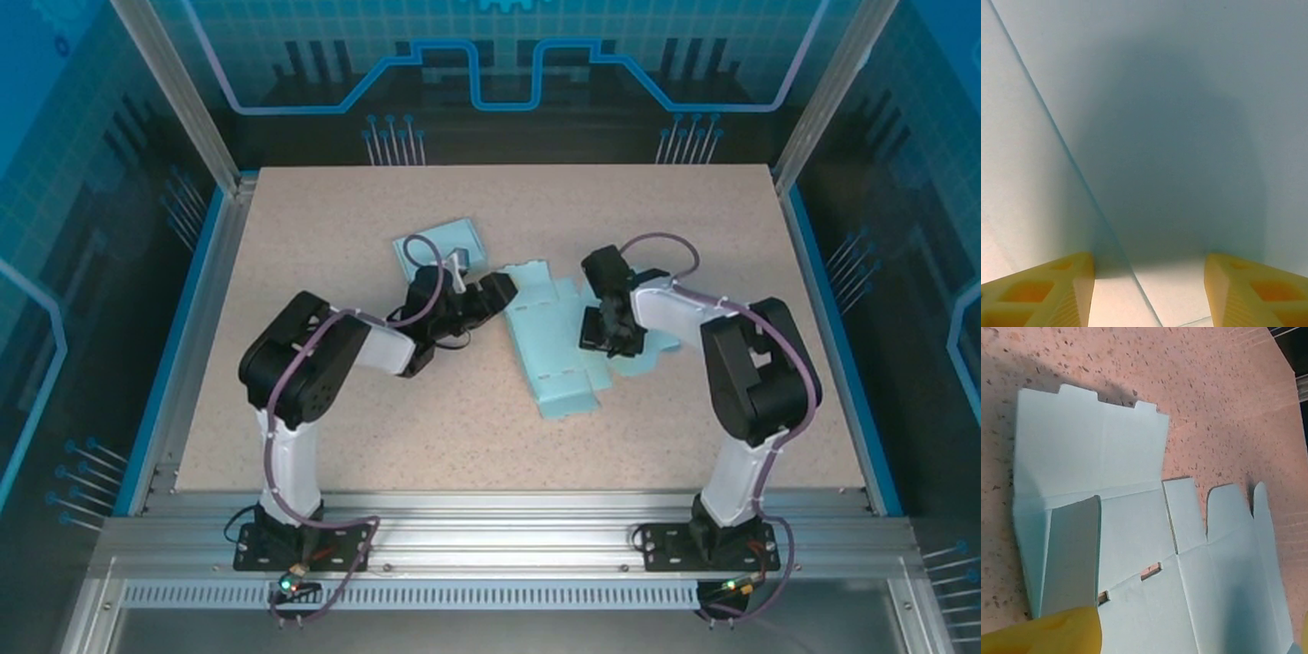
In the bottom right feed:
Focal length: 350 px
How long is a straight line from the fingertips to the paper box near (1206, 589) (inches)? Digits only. 5.7
